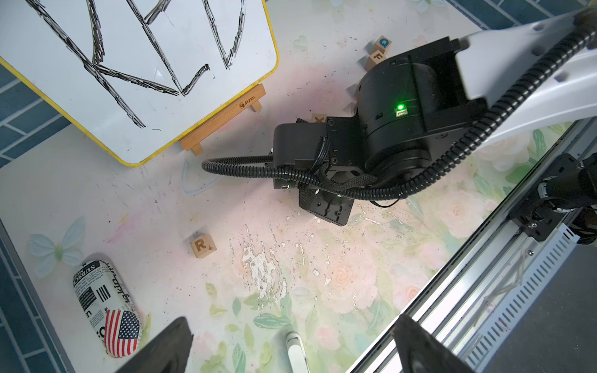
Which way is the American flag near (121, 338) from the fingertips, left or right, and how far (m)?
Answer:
left: 0.269 m
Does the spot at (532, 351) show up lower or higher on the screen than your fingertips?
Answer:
lower
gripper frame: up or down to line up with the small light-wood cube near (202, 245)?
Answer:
down
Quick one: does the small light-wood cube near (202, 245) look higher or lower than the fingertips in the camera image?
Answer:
higher
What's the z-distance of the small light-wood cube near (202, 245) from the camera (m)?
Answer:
0.365 m
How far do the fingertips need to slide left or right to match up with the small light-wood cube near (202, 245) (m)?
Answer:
left: 0.156 m
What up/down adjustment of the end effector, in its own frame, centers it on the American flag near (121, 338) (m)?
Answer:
down: 0.243 m
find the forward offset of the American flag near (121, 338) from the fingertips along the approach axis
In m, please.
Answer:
0.139 m
